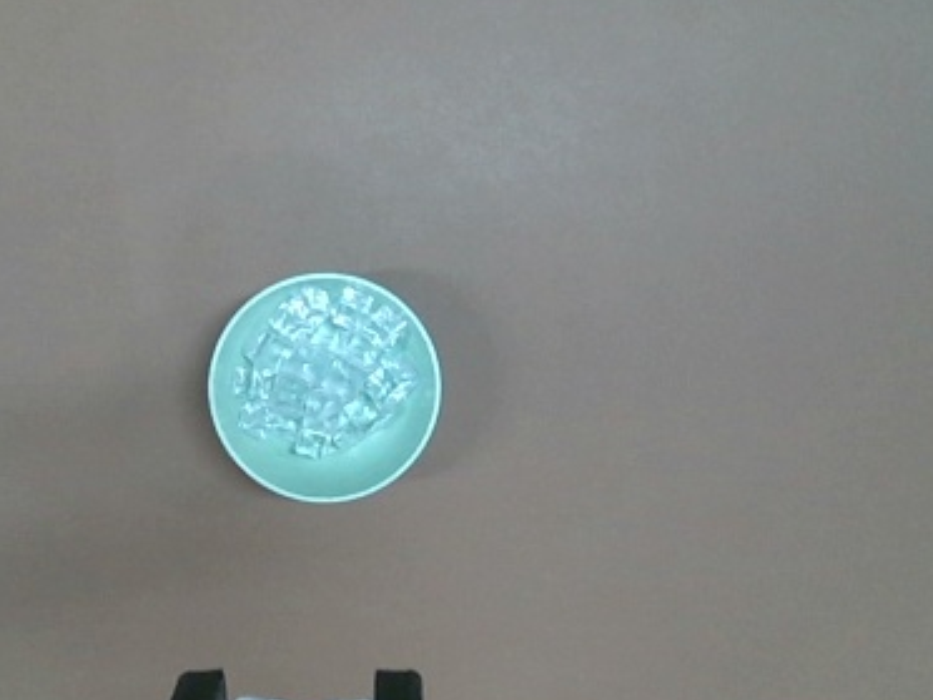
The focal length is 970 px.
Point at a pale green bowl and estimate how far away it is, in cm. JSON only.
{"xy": [364, 467], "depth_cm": 58.5}
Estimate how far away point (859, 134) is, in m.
0.606
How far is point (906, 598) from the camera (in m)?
0.649
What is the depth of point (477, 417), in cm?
62.1
